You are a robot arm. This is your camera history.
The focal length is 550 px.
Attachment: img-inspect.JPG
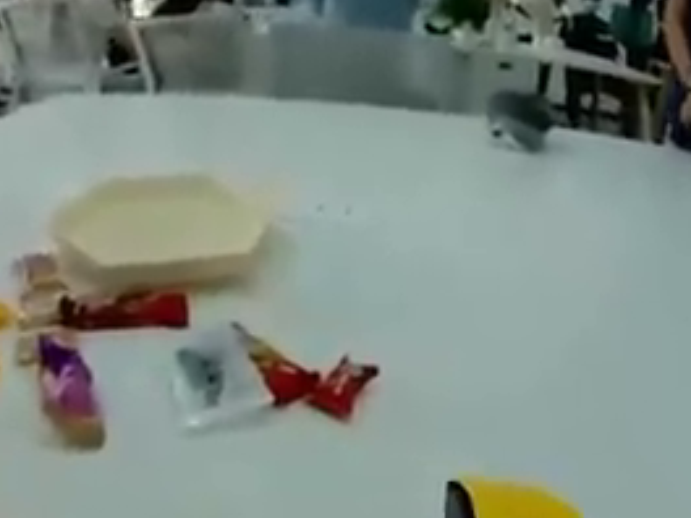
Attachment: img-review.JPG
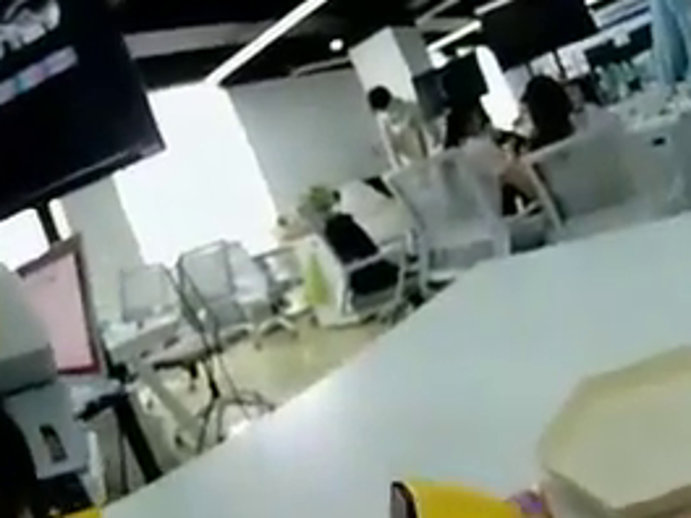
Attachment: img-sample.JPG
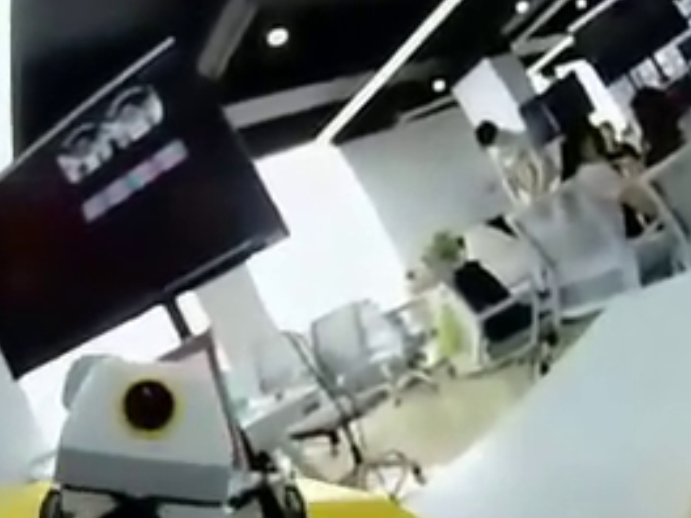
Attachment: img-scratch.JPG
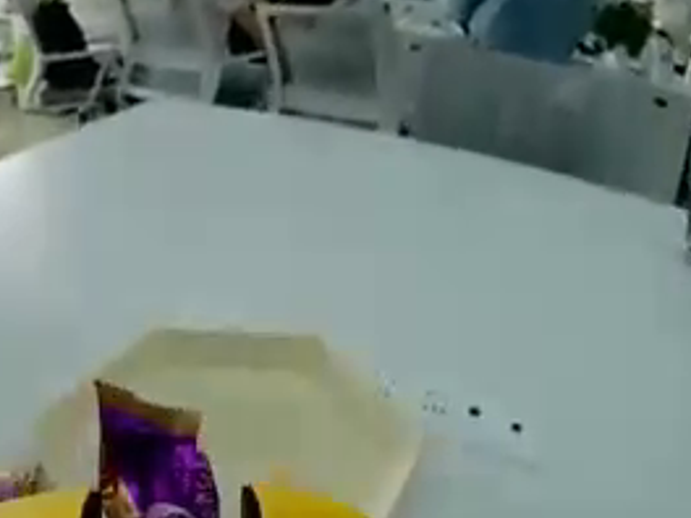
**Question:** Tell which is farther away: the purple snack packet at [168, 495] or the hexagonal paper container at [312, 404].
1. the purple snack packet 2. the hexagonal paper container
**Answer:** 2

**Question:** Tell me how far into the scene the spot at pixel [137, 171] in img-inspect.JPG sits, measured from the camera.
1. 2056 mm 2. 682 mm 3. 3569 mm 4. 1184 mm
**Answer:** 2

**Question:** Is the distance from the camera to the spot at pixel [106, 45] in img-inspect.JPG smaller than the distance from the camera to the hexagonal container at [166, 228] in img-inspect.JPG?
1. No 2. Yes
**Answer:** 1

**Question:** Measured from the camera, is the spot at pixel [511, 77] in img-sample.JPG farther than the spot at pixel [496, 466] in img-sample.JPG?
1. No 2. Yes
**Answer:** 2

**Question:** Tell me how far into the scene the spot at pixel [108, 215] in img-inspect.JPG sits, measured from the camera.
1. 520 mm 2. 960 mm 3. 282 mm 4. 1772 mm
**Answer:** 1

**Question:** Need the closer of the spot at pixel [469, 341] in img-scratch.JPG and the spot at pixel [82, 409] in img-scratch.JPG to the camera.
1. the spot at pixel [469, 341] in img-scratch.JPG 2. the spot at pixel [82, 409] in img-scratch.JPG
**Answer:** 2

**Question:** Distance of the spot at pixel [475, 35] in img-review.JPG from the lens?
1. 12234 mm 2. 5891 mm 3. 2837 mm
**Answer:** 2

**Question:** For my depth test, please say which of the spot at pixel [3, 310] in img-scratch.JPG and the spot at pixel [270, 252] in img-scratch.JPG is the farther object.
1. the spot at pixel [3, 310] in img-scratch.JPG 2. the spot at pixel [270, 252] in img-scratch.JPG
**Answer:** 2

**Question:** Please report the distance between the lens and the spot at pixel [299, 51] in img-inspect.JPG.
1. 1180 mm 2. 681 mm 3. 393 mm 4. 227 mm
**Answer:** 1

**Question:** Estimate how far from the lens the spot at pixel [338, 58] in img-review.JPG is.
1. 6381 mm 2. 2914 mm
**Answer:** 1

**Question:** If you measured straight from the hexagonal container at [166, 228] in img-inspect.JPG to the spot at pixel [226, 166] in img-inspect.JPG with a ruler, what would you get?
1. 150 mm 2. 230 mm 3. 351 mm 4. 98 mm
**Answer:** 2

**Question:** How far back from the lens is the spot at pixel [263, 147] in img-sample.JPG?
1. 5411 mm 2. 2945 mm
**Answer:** 1

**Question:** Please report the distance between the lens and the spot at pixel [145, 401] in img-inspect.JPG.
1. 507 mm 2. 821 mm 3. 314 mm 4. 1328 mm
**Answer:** 3

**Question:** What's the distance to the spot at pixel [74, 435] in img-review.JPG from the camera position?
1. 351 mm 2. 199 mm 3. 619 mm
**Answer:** 2

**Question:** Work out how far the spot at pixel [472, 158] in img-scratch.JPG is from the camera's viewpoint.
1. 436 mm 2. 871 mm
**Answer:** 2

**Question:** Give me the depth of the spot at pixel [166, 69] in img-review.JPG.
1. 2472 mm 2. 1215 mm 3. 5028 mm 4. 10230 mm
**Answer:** 3

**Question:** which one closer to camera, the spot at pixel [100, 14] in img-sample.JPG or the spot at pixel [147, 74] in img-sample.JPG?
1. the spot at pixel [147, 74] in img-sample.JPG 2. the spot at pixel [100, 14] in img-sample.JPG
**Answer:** 1

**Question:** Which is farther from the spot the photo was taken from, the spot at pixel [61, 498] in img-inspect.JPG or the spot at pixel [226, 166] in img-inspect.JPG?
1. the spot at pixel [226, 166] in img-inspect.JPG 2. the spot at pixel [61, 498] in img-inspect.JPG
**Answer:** 1

